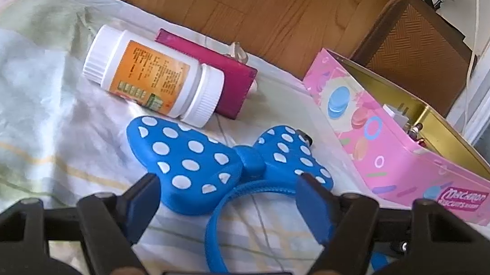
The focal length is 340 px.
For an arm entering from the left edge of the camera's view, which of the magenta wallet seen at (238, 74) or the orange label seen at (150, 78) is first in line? the orange label
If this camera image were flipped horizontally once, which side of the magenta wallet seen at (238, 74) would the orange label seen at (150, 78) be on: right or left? right
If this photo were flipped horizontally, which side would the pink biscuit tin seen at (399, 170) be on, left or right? left
